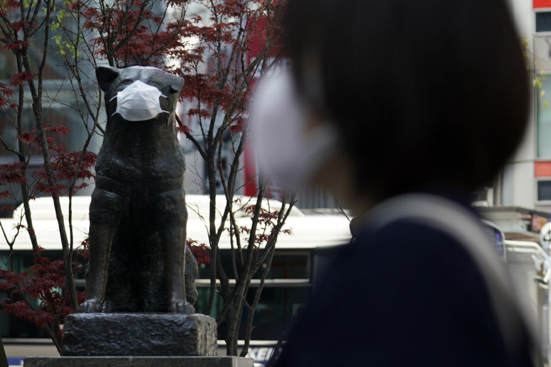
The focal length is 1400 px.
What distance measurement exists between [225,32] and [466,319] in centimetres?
1516

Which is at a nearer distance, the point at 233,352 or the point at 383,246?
the point at 383,246

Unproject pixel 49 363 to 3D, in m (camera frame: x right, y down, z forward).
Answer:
(-1.37, 1.09, 8.51)

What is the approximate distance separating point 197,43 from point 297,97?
15247mm

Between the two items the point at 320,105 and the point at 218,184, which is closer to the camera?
the point at 320,105

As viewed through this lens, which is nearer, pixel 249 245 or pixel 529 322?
pixel 529 322

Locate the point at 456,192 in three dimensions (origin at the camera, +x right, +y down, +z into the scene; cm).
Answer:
(23, 1, 180)

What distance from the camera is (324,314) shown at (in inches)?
63.5

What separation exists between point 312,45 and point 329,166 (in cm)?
16

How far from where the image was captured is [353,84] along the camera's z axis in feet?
5.78

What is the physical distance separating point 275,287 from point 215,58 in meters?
5.40

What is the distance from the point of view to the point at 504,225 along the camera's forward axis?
30.4 meters

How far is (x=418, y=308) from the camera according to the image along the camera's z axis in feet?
5.09

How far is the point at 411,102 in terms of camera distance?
5.74ft

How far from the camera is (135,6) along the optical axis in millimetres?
18156

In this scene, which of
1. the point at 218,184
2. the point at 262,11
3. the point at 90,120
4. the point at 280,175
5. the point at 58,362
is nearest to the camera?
the point at 280,175

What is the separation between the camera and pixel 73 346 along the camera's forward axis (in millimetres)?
8680

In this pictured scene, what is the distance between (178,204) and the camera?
952 cm

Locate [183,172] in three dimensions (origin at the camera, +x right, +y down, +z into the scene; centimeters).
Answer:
(-64, -8, 979)

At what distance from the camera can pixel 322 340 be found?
158 cm

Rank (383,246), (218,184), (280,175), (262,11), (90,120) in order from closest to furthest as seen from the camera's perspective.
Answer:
1. (383,246)
2. (280,175)
3. (262,11)
4. (218,184)
5. (90,120)

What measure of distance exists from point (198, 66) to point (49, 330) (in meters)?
4.37

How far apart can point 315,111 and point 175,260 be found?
7.66m
